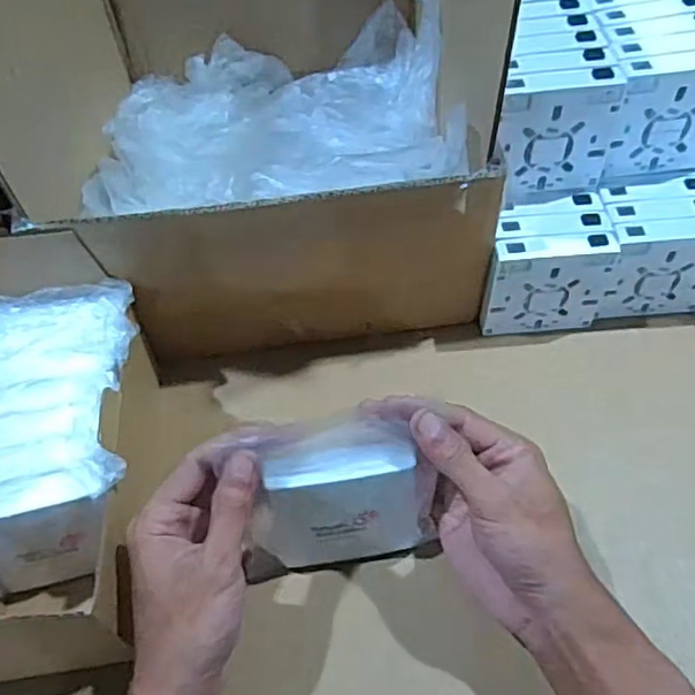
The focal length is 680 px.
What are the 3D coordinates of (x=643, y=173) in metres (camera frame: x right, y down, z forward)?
(0.222, -0.131, 0.506)

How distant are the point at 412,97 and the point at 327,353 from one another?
22.3cm

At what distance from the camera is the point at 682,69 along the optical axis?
0.45 metres

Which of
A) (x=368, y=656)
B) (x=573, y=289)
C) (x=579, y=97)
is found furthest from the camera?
(x=573, y=289)

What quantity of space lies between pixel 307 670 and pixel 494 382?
0.768ft

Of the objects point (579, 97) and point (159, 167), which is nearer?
point (579, 97)

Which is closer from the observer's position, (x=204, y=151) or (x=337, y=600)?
(x=337, y=600)

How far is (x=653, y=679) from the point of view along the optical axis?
0.32m

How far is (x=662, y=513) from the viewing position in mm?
448

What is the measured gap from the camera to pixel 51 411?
0.39m

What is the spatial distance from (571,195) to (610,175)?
0.108 feet

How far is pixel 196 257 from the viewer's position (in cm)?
44.6

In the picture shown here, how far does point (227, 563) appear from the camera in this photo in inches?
13.29

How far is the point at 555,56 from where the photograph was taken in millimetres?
453

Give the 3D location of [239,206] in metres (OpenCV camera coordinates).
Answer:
(-0.066, -0.086, 0.413)

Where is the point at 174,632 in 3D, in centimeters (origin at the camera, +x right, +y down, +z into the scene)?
(-8.4, 13.9, 32.9)

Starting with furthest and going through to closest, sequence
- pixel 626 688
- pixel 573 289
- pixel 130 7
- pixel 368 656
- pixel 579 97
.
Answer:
pixel 130 7 → pixel 573 289 → pixel 579 97 → pixel 368 656 → pixel 626 688

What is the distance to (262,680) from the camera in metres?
0.40

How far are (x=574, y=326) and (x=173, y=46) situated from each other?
1.448ft

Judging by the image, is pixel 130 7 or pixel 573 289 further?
pixel 130 7

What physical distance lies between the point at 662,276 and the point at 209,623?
39.6cm

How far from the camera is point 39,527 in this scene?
0.37 meters

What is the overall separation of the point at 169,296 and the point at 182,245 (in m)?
0.05
